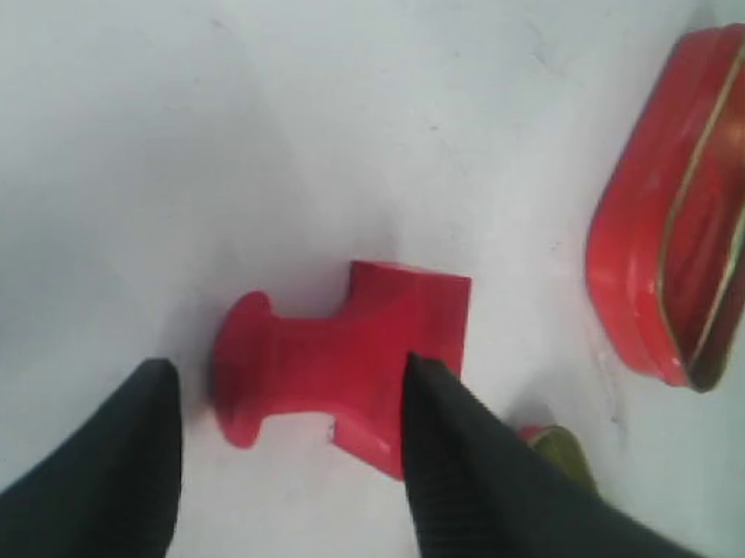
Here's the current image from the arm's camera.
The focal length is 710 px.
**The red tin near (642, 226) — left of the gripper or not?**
no

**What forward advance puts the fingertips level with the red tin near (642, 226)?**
In the pointing direction, the distance still to close between the jaws and the red tin near (642, 226) is 0.104 m.

